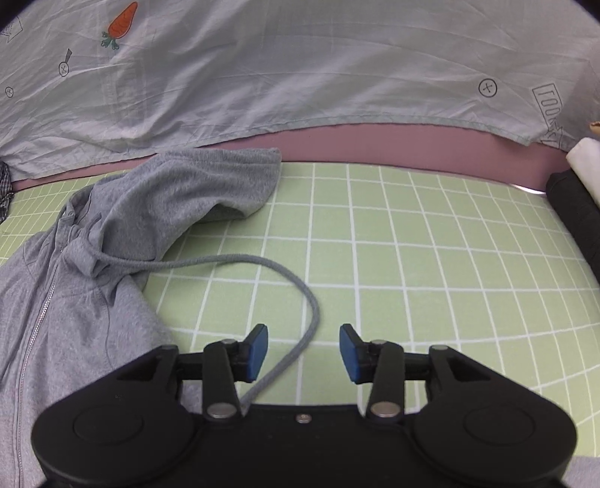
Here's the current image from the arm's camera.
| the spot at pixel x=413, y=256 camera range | 22.9 centimetres |
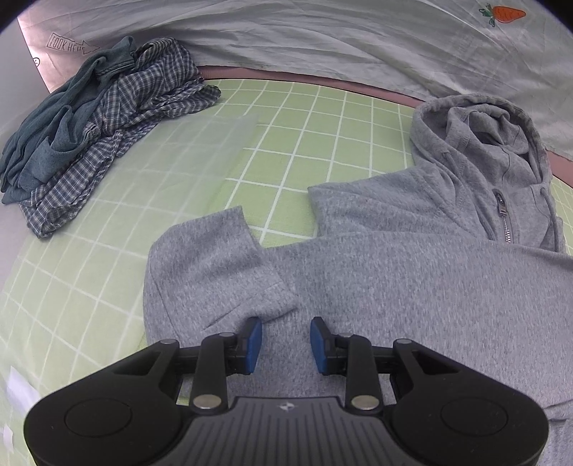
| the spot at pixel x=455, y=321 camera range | 14.3 centimetres |
